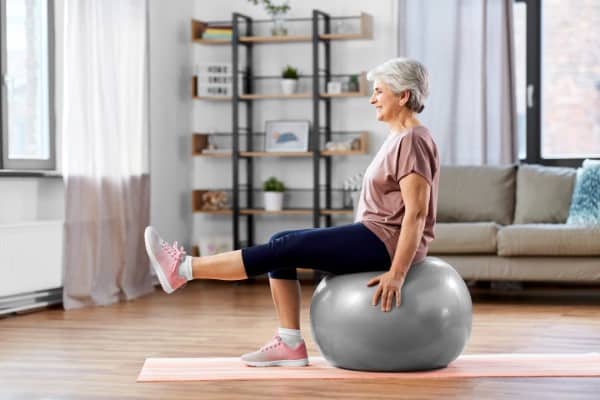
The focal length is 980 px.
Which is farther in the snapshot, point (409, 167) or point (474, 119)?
point (474, 119)

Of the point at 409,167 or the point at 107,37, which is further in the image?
the point at 107,37

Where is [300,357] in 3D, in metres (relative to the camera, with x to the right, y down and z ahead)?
(0.00, 0.55, 3.41)

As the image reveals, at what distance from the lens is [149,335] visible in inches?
169

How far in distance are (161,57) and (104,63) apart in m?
0.97

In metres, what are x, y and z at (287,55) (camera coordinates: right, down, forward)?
(-0.09, -1.02, 6.95)

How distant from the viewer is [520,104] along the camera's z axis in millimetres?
6699

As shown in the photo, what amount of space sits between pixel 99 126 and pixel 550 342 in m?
2.87

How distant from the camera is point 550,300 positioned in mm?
5699

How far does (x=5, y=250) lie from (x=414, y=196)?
2596mm

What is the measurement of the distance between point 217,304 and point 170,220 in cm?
140

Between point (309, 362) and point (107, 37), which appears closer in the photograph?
point (309, 362)

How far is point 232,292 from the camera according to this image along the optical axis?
6137 mm

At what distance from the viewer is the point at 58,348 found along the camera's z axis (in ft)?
12.9

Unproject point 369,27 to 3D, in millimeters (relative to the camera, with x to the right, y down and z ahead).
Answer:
(475, -1180, 6719)

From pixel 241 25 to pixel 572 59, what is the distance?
230 cm

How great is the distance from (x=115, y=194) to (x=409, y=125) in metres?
2.85

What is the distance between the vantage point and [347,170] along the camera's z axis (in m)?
6.84

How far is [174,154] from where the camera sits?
6840 millimetres

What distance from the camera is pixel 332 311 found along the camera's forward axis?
3225 millimetres

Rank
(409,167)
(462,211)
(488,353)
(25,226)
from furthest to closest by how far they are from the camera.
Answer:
(462,211), (25,226), (488,353), (409,167)

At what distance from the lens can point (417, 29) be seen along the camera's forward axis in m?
6.61

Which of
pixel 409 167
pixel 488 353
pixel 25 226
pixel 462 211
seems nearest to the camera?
pixel 409 167
